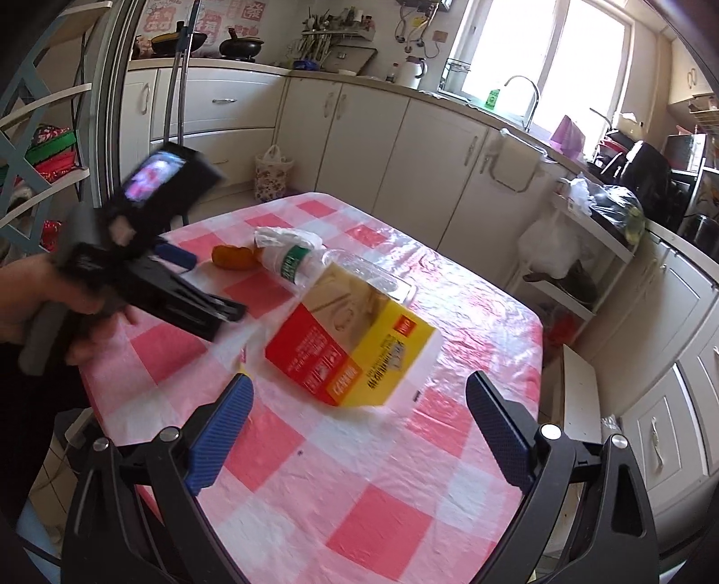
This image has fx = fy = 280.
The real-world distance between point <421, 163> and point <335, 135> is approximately 47 centimeters.
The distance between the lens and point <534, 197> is 87 centimeters.
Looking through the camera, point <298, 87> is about 114 centimeters away.
